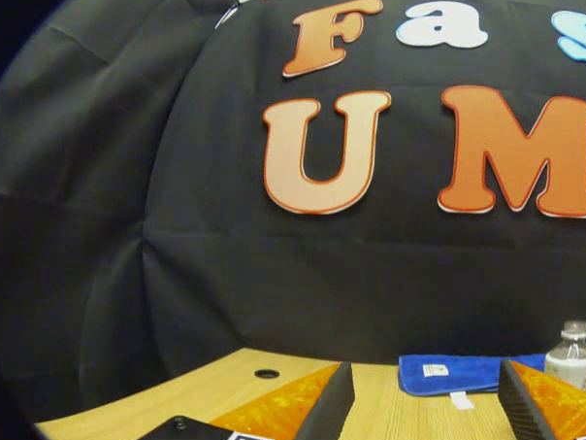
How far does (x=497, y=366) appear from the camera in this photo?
43.2cm

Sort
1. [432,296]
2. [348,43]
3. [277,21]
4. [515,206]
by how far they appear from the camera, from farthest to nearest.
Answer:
[277,21] → [348,43] → [432,296] → [515,206]

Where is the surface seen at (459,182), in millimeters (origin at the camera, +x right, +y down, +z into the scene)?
(302, -85, 510)

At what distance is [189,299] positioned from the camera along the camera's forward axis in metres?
0.744

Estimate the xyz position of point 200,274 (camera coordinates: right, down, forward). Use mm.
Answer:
(-238, 141, 740)

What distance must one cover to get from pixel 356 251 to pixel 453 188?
0.233 meters

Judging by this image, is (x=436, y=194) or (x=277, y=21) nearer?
(x=436, y=194)

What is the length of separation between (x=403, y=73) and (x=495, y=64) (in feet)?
0.673

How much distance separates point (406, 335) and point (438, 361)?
91mm

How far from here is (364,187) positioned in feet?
1.947

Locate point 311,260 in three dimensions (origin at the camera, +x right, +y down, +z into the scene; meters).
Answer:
(0.037, 0.094, 0.636)

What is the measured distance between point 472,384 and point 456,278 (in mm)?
237

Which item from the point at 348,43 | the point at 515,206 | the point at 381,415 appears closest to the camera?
the point at 381,415

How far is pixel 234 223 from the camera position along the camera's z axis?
714mm

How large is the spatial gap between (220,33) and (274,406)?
41.78 inches

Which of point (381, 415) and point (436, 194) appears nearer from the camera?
point (381, 415)

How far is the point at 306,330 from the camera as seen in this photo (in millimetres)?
650

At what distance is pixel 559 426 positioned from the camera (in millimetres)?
49

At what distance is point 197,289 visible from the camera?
0.743 metres

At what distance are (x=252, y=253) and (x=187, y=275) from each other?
0.199 meters

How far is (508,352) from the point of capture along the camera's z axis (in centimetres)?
46.5

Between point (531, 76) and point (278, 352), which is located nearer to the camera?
point (531, 76)

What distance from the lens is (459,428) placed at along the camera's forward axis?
0.305 meters
